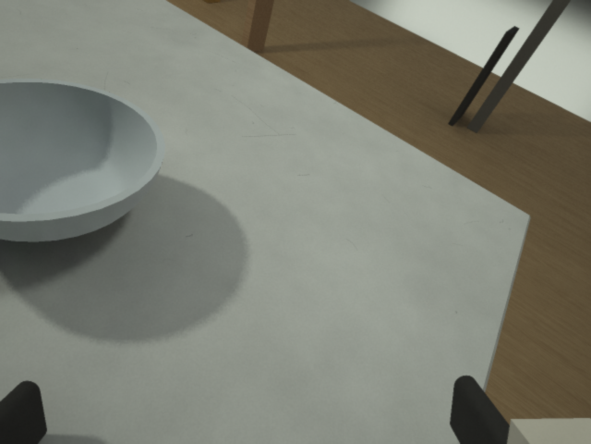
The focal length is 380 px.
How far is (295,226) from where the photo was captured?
18.3 cm

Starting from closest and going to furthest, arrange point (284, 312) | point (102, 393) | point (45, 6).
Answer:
1. point (102, 393)
2. point (284, 312)
3. point (45, 6)

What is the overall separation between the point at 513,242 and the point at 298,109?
163mm

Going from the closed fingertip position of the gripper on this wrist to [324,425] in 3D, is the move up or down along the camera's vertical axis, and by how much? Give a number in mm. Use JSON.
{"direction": "down", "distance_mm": 18}

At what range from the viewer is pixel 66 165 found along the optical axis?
0.164 m

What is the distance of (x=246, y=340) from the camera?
135 millimetres

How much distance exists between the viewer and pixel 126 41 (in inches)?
10.47

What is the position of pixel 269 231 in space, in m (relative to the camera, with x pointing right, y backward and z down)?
(-0.012, -0.175, 0.004)

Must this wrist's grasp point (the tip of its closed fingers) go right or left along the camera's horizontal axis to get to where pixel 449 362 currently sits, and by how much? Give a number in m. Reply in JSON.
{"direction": "right", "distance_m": 0.074}

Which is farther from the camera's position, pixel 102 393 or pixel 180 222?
pixel 180 222

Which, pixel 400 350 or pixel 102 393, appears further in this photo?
pixel 400 350

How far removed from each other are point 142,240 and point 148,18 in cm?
23.4

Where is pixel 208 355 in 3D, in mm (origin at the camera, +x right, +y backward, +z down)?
(-29, -127, 45)

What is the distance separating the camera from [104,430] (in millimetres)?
105

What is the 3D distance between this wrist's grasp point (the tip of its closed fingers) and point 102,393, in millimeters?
46

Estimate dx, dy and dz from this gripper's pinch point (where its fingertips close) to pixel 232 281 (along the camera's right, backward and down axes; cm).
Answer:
(-1.3, -5.1, -2.4)

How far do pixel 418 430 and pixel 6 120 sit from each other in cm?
19.8

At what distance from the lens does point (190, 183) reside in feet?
0.601

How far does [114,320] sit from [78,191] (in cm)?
6.1

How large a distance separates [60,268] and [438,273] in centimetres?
16.3

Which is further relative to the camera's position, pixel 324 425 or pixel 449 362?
pixel 449 362

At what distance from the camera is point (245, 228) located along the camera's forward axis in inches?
6.78

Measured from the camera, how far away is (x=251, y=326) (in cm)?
13.9

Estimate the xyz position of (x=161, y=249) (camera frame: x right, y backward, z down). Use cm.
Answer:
(-5.4, -15.2, 1.1)

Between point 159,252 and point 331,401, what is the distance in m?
0.085

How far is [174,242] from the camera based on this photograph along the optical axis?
0.156 metres

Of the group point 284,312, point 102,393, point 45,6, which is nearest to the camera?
point 102,393
